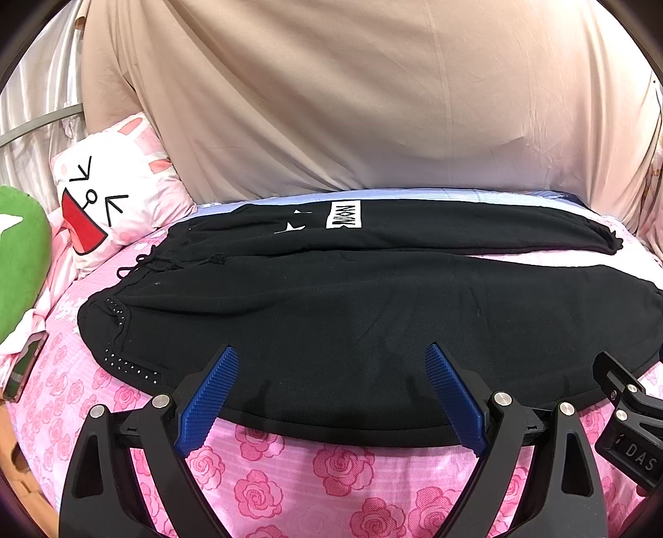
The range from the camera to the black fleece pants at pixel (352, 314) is 22 cm.
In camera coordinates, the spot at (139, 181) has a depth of 45 cm.
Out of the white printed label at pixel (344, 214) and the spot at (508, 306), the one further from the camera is the white printed label at pixel (344, 214).
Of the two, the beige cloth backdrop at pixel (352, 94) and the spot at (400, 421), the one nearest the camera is the spot at (400, 421).
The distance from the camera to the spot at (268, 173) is 52 cm.
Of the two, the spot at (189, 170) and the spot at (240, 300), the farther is the spot at (189, 170).
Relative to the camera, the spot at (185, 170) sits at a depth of 54 cm.
